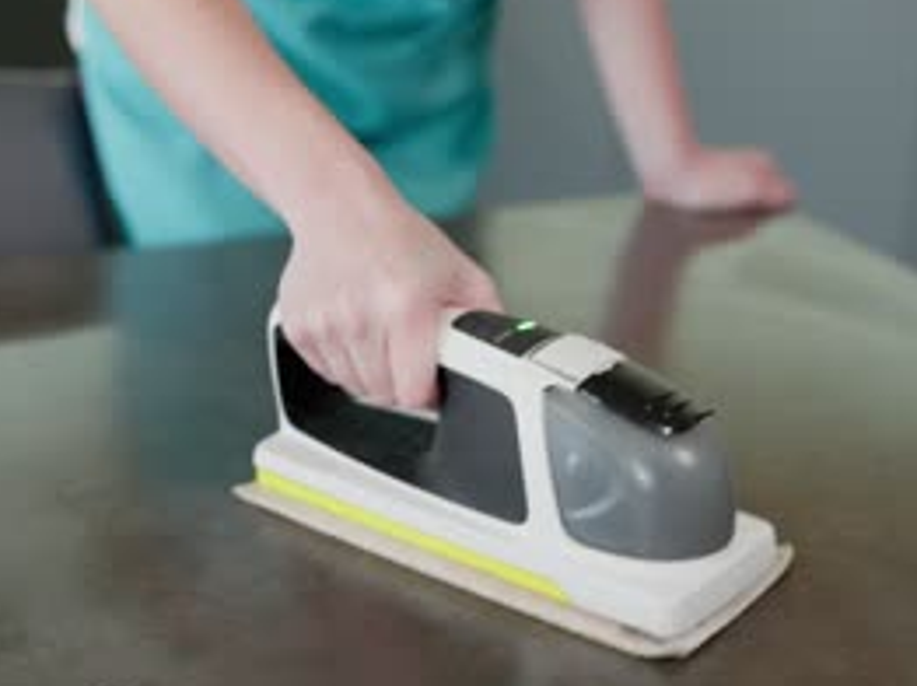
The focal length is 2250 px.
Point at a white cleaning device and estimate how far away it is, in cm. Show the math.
Position in the image: (530, 488)
Edge pixels: (278, 404), (789, 558)
Apparent size = √((789 - 278)² + (558 - 404)²) = 534 px
True size ≈ 23.9 cm
Distance from the camera = focal length · true size / apparent size = 2250 · 23.9 / 534 = 100.7 cm
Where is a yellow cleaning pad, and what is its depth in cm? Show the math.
Position in the image: (509, 589)
Edge pixels: (236, 491), (726, 624)
Apparent size = √((726 - 236)² + (624 - 491)²) = 508 px
True size ≈ 23.2 cm
Distance from the camera = focal length · true size / apparent size = 2250 · 23.2 / 508 = 102.8 cm
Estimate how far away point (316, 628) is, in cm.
99.2
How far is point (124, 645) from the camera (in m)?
0.981
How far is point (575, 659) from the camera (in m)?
0.971
